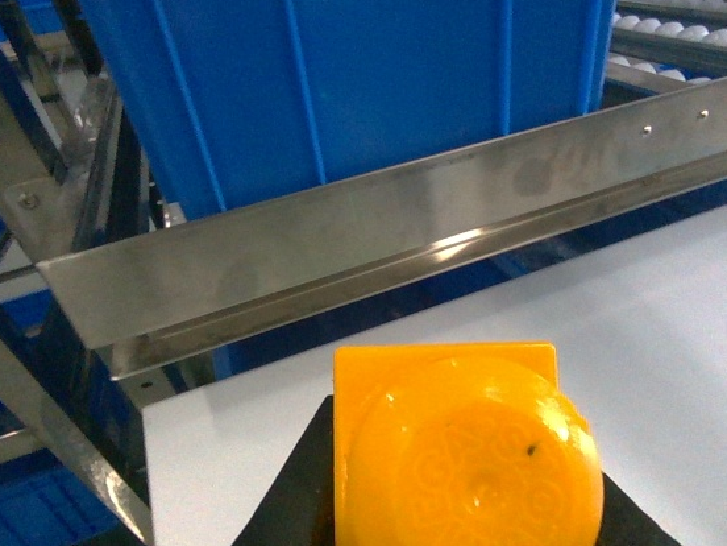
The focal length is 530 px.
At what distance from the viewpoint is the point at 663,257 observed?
52.6 cm

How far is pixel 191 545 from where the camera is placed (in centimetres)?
35.4

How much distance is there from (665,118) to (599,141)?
63 mm

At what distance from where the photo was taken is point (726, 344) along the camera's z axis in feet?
1.45

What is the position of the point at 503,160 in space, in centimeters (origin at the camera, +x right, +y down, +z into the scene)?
(9.9, -7.9, 37.6)

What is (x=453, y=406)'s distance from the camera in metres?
0.06

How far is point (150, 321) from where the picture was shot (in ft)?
1.13

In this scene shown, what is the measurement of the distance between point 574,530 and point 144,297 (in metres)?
0.32

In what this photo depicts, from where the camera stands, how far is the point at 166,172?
31.8 cm

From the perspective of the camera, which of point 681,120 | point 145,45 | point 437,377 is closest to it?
point 437,377

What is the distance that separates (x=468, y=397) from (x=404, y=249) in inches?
12.70

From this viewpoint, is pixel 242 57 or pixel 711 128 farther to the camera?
pixel 711 128

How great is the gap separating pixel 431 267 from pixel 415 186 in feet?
0.24

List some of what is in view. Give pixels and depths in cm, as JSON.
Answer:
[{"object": "orange-yellow block", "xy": [464, 478], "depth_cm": 6.1}, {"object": "bright-blue bin", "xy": [339, 63], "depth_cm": 31.3}]

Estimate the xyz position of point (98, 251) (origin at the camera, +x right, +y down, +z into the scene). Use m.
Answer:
(-0.154, -0.013, 0.313)

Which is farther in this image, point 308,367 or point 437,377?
point 308,367

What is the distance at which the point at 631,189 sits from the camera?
445mm

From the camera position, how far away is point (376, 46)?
31.5 centimetres
